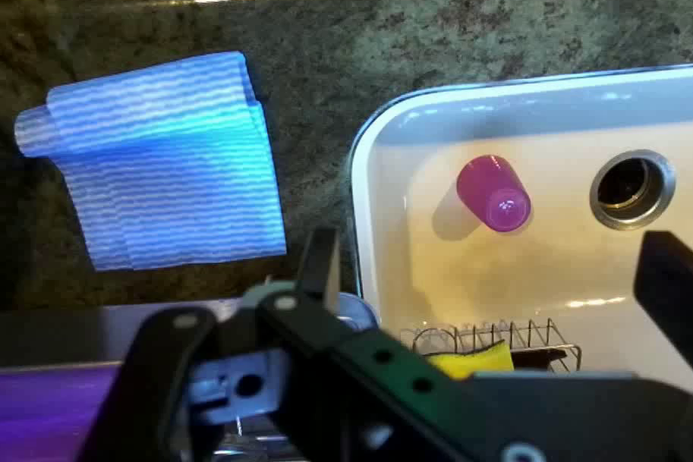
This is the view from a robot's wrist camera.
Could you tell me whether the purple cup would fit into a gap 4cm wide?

No

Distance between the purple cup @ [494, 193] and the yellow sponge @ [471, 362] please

About 18.5cm

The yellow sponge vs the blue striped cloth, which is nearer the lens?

The blue striped cloth

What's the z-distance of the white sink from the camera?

About 46.4cm

